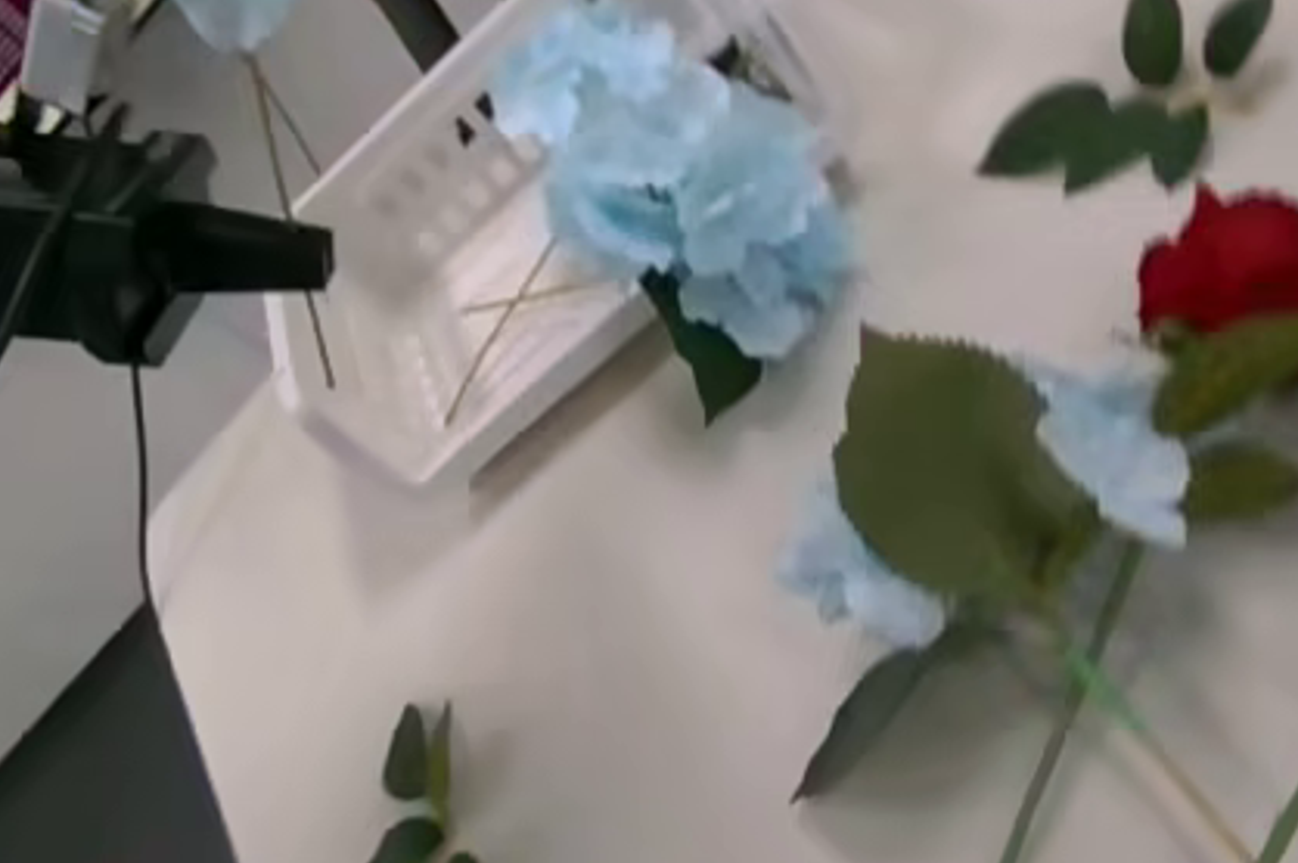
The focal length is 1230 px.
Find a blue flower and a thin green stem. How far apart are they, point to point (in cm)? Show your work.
Blue flower: pixel (827, 563), depth ≈ 45.3 cm
Thin green stem: pixel (1128, 563), depth ≈ 46.8 cm
Offset across the image ≈ 11.7 cm
Depth offset = 46.8 − 45.3 = 1.5 cm
Straight-line distance = √(offset across the image² + depth offset²) = √(11.7² + 1.5²) = 11.8 cm
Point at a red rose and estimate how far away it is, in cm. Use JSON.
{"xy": [1237, 259], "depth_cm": 43.7}
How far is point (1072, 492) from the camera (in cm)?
43.3
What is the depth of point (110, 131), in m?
0.493
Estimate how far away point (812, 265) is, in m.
0.637
